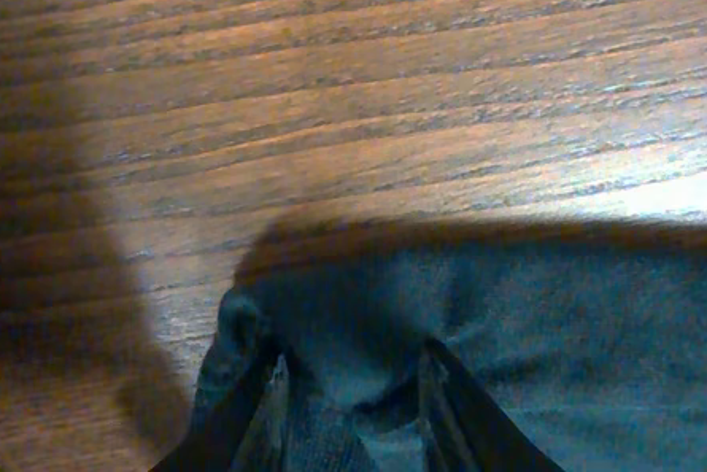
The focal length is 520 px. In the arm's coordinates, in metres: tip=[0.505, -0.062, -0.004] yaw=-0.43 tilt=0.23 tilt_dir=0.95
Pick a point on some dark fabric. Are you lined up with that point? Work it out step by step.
Dark fabric: at (614, 331)
Where the gripper would land: (354, 366)
Offset right in the image ~ 0.051 m
Offset up in the image ~ 0.004 m
Image right, in the arm's axes = (cos(yaw), sin(yaw)) = (cos(-0.43), sin(-0.43)) = (0.909, -0.417)
Image up, in the arm's axes = (-sin(yaw), cos(yaw)) = (0.417, 0.909)
Move = offset right * image right + offset up * image up = 0.051 * (0.909, -0.417) + 0.004 * (0.417, 0.909) = (0.048, -0.018) m
New position = tip + move = (0.505, -0.062) + (0.048, -0.018) = (0.553, -0.080) m
Distance to move = sqrt(0.048**2 + (-0.018)**2) = 0.051 m
Lined up (within 0.02 m)? 0.051 >= 0.02, so no
